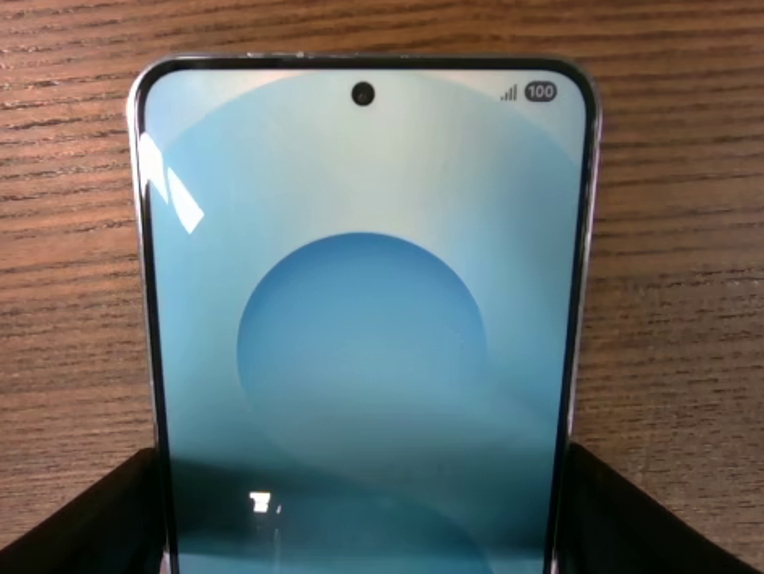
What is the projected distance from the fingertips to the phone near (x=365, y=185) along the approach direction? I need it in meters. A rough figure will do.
Approximately 0.01 m
